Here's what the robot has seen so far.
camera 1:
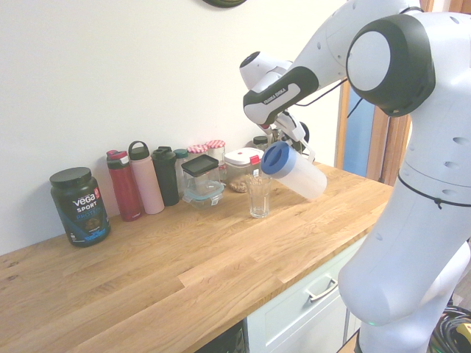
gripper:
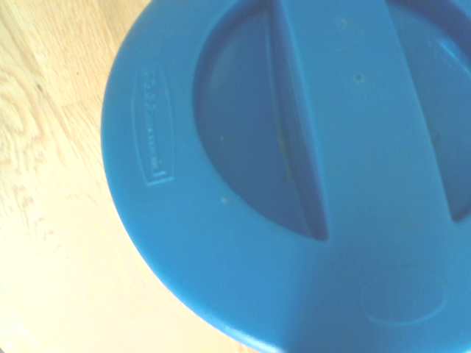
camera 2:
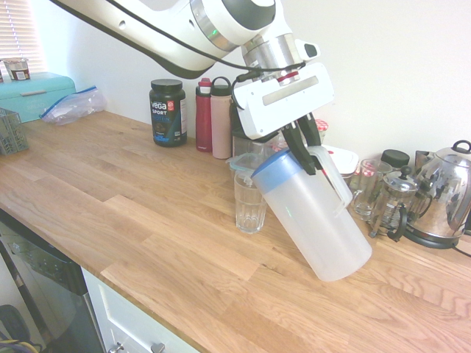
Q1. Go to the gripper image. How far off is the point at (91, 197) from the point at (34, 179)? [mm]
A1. It comes to 44 mm.

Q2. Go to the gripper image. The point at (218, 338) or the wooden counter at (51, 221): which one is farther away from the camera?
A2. The point at (218, 338) is further.

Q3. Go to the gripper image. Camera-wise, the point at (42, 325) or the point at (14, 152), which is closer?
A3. The point at (14, 152).

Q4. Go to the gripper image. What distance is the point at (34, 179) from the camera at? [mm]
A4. About 341 mm.

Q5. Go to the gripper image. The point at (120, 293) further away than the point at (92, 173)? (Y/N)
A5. Y.

